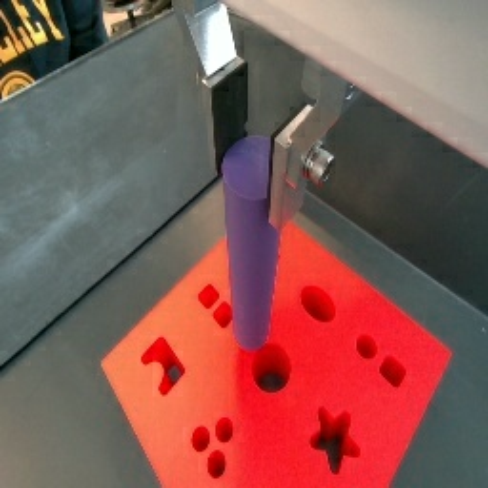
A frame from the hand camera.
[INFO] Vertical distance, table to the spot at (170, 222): 0.0 centimetres
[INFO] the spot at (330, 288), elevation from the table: 4.8 centimetres
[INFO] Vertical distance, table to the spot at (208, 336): 4.8 centimetres
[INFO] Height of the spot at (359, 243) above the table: 0.0 centimetres
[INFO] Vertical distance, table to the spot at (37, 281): 3.1 centimetres
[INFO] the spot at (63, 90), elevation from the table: 12.7 centimetres
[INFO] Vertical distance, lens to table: 30.2 centimetres
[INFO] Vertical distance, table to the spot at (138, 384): 4.8 centimetres
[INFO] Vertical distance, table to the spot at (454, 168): 9.5 centimetres
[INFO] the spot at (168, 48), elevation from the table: 11.2 centimetres
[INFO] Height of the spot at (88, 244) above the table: 2.8 centimetres
